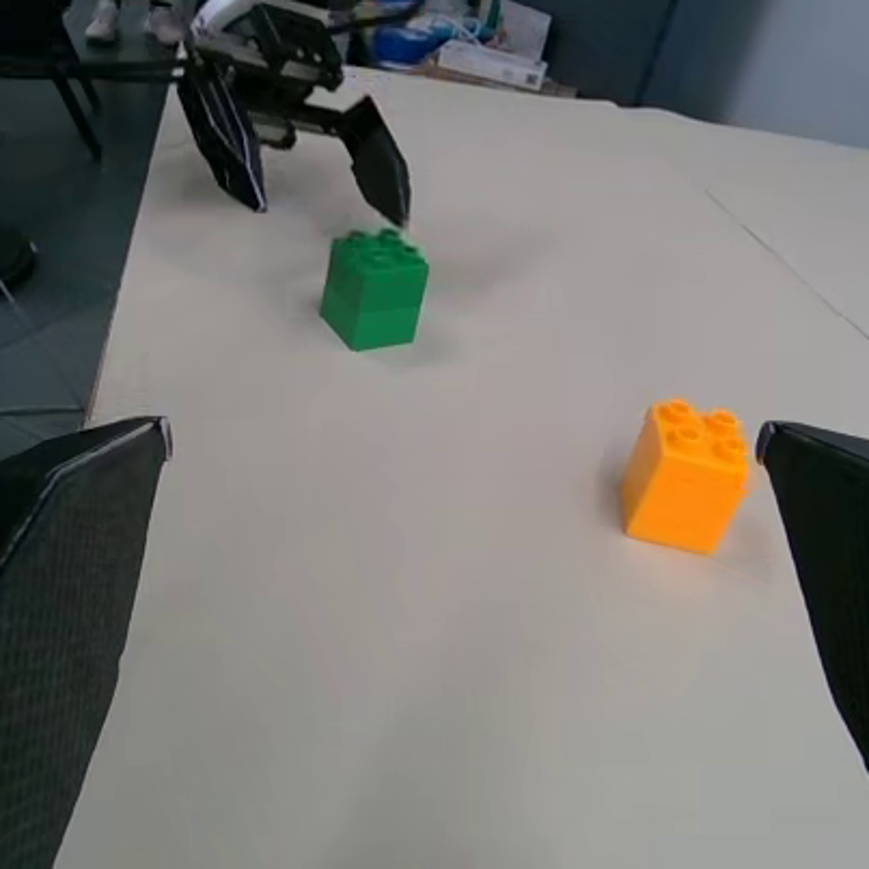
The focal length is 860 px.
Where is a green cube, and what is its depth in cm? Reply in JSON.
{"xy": [378, 272], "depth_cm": 33.7}
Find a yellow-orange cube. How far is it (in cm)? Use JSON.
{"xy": [686, 484], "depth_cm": 27.3}
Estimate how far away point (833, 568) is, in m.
0.085
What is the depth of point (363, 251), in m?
0.343
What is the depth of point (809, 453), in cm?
8.9
